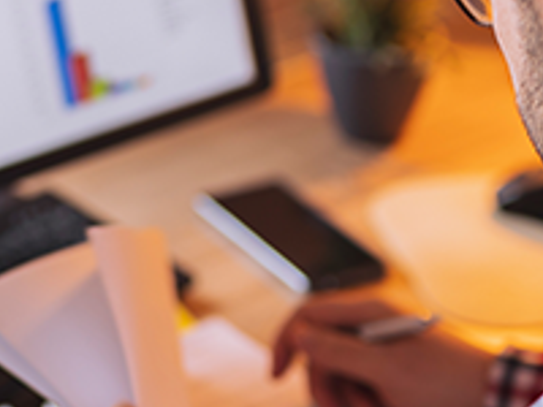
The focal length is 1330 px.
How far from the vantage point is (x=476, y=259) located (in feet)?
3.98

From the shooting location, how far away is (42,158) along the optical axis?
111 cm

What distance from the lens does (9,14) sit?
3.50 feet

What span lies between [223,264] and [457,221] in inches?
9.0

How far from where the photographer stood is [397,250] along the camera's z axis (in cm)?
122

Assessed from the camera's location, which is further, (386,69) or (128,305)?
(386,69)

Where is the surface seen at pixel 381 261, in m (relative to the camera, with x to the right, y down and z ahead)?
(0.09, 0.05, 1.19)

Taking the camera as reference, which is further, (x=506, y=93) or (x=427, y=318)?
(x=506, y=93)

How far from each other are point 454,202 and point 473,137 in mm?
189

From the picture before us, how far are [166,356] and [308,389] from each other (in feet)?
0.61

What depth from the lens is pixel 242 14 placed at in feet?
4.08

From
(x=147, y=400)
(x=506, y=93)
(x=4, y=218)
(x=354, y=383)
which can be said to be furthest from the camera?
(x=506, y=93)

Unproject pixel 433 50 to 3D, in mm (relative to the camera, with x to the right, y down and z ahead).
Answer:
(172, -166, 1460)

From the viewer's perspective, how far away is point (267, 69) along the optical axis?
4.12 ft

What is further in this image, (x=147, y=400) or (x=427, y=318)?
(x=427, y=318)

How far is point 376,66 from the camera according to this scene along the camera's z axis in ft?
4.49

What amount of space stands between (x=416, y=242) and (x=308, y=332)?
246 millimetres

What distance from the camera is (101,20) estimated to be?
1.13m

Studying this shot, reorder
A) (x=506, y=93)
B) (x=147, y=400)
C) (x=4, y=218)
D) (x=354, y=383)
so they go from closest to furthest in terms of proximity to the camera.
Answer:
(x=147, y=400)
(x=354, y=383)
(x=4, y=218)
(x=506, y=93)

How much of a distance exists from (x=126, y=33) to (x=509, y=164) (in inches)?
18.2

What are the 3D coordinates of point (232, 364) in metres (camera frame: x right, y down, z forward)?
(-0.03, 0.13, 1.06)

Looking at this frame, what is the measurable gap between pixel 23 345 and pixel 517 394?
369 millimetres

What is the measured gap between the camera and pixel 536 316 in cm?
113
